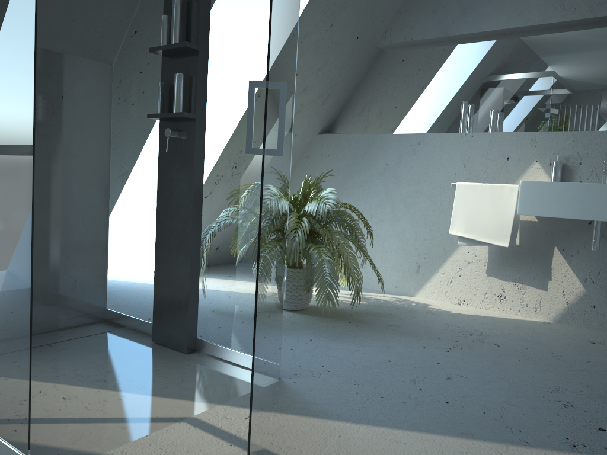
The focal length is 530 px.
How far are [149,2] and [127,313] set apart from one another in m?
1.57

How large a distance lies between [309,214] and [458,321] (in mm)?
1147

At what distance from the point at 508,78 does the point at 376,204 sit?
1.30 m

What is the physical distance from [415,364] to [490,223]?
4.51 ft

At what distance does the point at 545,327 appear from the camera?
3246 millimetres

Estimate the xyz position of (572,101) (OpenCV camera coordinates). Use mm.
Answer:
(1740, -817, 3395)

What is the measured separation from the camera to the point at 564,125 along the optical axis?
3430 mm

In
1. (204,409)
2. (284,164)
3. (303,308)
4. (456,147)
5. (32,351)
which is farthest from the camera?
(456,147)

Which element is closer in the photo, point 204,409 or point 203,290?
point 204,409

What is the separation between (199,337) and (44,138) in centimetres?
121

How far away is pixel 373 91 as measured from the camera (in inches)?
168

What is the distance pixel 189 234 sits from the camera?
92.6 inches

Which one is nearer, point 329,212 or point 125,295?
point 125,295

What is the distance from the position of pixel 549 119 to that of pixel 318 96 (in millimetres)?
1659

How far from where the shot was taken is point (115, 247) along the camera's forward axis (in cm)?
280

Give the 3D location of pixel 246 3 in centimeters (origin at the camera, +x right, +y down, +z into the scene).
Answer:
(-24, -93, 219)

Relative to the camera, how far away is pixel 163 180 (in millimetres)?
2449

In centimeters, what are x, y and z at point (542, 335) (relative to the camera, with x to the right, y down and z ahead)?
(139, 63, 306)

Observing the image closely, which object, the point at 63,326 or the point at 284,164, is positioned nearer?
the point at 284,164

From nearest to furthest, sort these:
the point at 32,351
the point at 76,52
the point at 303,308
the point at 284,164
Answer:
the point at 284,164, the point at 32,351, the point at 76,52, the point at 303,308

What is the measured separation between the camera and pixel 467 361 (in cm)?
250

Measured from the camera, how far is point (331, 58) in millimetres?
3873

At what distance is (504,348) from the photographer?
2.75m
